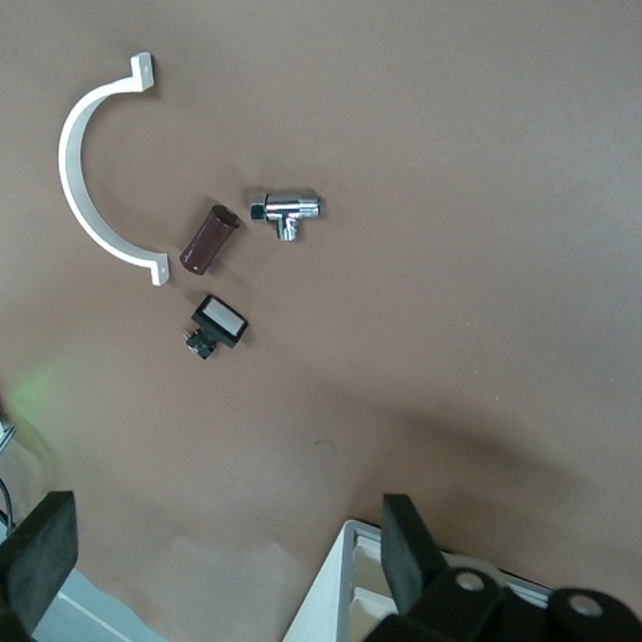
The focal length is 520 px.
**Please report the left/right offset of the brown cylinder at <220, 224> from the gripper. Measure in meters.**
The side-to-side move that centers the gripper on the brown cylinder at <220, 224> is 0.026 m left.

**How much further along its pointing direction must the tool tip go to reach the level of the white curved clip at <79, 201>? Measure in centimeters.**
The forward distance from the fingertips along the approach axis to the white curved clip at <79, 201> is 33.2 cm.

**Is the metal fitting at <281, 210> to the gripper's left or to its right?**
The side of the gripper that the metal fitting at <281, 210> is on is the right.

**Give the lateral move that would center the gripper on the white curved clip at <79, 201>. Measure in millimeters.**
With respect to the gripper tips, the lateral displacement of the white curved clip at <79, 201> is 160 mm left.

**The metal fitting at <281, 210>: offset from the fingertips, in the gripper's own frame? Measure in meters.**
The hand-frame displacement from the fingertips to the metal fitting at <281, 210> is 0.027 m right, 0.135 m up and 0.285 m forward.

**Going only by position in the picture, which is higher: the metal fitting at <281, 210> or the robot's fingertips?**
In the picture, the metal fitting at <281, 210> appears higher than the robot's fingertips.

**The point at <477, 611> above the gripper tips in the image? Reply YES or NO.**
NO.

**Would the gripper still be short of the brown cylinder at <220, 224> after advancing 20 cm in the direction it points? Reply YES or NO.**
YES.

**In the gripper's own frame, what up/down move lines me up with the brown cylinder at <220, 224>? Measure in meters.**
For the arm to point straight at the brown cylinder at <220, 224>, its up/down shift in gripper coordinates is 0.126 m up.

